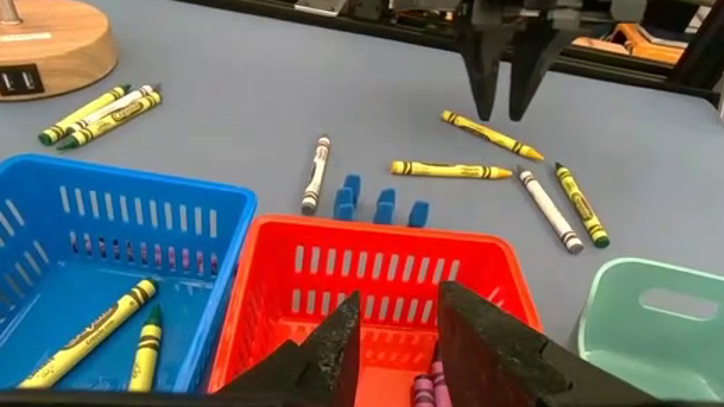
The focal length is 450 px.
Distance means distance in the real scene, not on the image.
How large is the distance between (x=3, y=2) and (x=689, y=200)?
0.549 m

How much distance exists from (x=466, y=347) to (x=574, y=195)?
0.279 m

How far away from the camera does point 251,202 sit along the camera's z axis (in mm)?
194

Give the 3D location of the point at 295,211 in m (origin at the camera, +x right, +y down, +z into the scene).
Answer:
(-0.042, 0.005, 0.280)

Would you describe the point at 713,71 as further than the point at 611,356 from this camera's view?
Yes

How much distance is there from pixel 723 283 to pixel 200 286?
23.9 cm

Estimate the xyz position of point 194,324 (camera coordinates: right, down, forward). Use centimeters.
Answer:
(-7.8, 5.6, 20.6)

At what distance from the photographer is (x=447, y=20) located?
531 mm

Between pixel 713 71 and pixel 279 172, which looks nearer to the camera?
pixel 279 172

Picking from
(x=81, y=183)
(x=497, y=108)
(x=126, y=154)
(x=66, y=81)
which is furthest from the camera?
(x=497, y=108)

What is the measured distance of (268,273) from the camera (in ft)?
0.634

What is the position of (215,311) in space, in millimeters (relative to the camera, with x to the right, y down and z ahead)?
(-50, 37, 151)

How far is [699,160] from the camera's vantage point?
0.405 m

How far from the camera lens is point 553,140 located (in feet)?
1.294

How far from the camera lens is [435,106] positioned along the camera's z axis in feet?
1.346

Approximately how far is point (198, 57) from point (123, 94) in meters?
0.092

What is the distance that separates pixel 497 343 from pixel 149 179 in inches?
6.84

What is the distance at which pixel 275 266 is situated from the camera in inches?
7.73

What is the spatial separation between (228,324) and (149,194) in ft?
0.284

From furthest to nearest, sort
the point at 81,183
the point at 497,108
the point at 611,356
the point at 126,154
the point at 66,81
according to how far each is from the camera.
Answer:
the point at 497,108 → the point at 66,81 → the point at 126,154 → the point at 611,356 → the point at 81,183

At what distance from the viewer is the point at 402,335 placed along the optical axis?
217 millimetres

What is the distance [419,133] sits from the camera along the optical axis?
0.371 m

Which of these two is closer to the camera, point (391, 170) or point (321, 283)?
point (321, 283)
